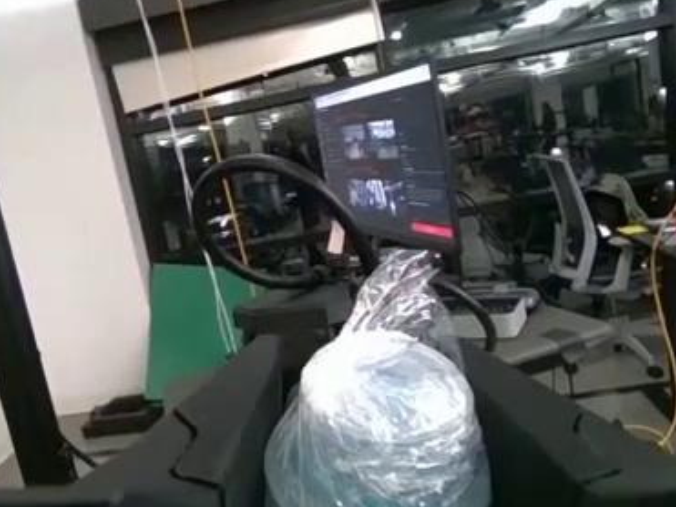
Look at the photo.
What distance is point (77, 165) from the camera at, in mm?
3312
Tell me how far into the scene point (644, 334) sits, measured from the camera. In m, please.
3.119
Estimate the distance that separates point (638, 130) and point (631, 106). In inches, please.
5.6
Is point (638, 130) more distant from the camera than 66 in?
Yes
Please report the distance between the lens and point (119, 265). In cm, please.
349.1
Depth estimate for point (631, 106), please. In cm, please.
342.9
